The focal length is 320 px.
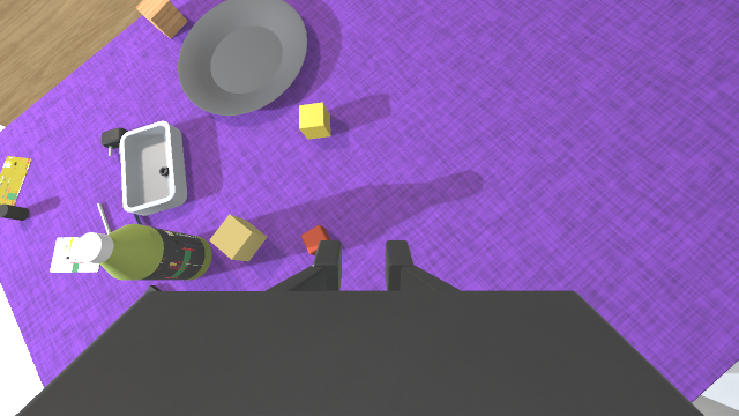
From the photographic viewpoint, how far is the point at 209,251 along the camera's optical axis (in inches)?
17.89

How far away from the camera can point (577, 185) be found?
0.40 m

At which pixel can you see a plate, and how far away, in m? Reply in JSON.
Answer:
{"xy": [241, 56], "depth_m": 0.522}

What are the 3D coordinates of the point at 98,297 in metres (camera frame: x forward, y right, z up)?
(0.471, -0.397, -0.131)

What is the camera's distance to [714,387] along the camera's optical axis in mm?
898

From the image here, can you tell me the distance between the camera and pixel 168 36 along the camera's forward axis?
0.55 metres

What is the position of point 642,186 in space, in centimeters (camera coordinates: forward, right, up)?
(38.9, 33.1, 2.6)

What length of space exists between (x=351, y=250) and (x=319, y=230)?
52 millimetres

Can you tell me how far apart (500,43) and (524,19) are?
2.01 inches

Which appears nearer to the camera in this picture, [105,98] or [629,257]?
[629,257]

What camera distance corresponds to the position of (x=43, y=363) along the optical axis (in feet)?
1.51

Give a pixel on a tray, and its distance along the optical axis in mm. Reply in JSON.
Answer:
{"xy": [147, 166], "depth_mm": 504}

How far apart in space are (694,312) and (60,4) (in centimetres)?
117.9

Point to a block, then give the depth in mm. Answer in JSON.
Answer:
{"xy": [314, 120], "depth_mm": 439}

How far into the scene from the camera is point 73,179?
52.5cm

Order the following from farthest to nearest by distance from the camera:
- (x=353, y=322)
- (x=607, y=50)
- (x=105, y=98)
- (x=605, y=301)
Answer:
1. (x=105, y=98)
2. (x=607, y=50)
3. (x=605, y=301)
4. (x=353, y=322)

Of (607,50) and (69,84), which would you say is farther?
(69,84)

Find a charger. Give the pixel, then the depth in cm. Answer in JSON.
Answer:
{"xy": [112, 139], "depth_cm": 50.3}

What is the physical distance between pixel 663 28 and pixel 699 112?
0.413ft

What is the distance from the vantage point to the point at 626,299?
36.6 centimetres

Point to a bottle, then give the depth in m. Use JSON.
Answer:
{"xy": [146, 253], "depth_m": 0.352}

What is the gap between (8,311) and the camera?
51.49 inches
